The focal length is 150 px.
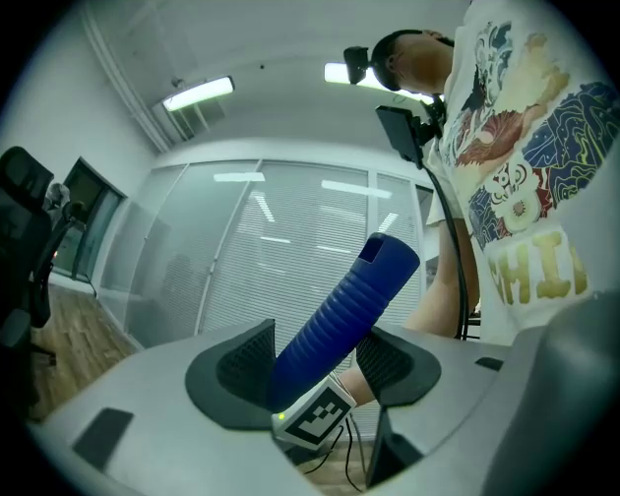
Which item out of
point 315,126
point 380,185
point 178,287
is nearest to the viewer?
point 178,287

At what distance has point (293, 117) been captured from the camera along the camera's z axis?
1847 millimetres

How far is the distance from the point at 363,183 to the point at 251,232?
3.874ft

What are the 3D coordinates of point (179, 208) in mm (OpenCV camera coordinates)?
(-1524, -462, 1378)

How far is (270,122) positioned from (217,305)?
2.532 meters

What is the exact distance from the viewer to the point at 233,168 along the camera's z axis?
1.523m

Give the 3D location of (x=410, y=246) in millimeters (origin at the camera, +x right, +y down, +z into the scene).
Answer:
(870, -12, 1128)

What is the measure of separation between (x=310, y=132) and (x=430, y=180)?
1641 millimetres

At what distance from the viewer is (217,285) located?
1.081m

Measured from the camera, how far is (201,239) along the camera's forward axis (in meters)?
1.225

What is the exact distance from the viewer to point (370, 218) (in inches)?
48.16

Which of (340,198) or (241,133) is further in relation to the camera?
(241,133)

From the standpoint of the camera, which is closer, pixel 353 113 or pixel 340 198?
pixel 340 198

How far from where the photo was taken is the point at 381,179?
1384 millimetres

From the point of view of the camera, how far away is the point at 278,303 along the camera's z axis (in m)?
1.032

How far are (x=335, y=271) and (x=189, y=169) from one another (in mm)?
2334

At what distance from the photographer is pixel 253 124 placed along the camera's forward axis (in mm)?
1856
